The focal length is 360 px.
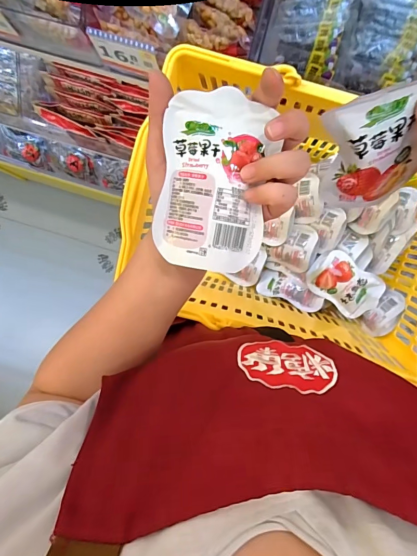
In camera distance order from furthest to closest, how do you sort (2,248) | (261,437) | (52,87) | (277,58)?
(2,248) > (52,87) > (277,58) > (261,437)

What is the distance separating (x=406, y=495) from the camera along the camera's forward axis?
7.16 inches

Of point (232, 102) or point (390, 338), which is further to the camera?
point (390, 338)

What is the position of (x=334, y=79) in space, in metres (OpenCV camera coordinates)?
(0.159, -0.251, 0.457)

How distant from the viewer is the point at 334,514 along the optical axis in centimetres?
18.0

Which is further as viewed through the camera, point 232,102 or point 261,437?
point 232,102

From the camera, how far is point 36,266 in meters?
1.601

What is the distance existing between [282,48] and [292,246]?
29.1 cm

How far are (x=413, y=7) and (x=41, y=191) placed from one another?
55.87 inches

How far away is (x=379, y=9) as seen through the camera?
0.452m

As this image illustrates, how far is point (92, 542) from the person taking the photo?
0.528 ft

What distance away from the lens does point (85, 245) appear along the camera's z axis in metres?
1.640

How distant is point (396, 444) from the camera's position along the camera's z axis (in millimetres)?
217

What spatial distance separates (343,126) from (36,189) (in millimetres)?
1493

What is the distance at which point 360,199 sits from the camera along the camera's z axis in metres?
0.321

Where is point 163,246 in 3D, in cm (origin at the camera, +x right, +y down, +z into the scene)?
(-3.4, -2.4, 27.4)

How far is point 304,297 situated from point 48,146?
75.7cm

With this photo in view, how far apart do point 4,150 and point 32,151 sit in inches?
3.38

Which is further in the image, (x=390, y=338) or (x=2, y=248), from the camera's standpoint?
(x=2, y=248)

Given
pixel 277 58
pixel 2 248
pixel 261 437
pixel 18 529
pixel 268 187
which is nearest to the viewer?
pixel 18 529

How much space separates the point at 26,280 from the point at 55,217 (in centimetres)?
30.9

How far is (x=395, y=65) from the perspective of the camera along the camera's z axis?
0.452m

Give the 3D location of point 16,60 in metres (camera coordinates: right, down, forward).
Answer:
(-0.409, -0.464, 0.769)
